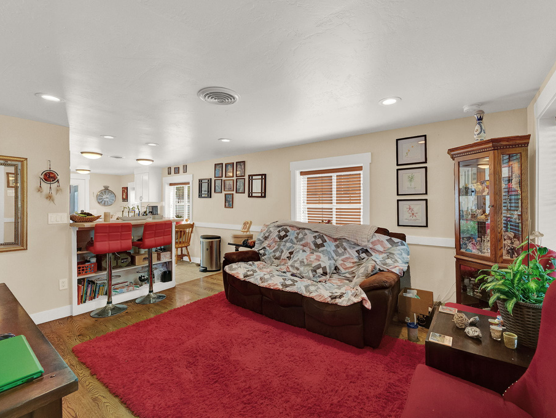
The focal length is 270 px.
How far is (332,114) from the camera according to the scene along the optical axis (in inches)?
113

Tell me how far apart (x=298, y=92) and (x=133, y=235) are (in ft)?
10.5

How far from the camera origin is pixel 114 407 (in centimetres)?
179

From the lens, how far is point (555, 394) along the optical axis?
907 millimetres

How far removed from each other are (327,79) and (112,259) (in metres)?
3.53

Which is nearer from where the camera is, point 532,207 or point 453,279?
point 532,207

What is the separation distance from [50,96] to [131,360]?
2392 millimetres

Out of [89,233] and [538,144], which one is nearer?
[538,144]

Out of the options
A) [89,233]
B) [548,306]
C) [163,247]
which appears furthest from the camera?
[163,247]

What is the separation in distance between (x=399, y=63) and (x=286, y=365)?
7.97ft

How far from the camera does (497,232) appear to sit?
7.88 ft

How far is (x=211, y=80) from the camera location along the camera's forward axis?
2.11 meters

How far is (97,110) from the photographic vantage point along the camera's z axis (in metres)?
2.79

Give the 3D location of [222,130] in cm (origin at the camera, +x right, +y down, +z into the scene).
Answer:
(-72, -103, 350)

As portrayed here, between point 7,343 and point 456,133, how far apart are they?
382cm

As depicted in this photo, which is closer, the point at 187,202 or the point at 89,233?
the point at 89,233

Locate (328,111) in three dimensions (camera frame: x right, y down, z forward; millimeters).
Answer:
(537, -1020, 2780)

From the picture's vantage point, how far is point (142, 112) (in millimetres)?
2883

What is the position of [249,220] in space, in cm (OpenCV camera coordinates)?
(-53, 22, 509)

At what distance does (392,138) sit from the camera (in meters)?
3.41

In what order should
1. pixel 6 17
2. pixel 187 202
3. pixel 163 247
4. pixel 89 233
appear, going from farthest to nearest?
pixel 187 202
pixel 163 247
pixel 89 233
pixel 6 17

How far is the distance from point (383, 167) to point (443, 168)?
69 centimetres

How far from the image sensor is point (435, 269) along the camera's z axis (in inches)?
124
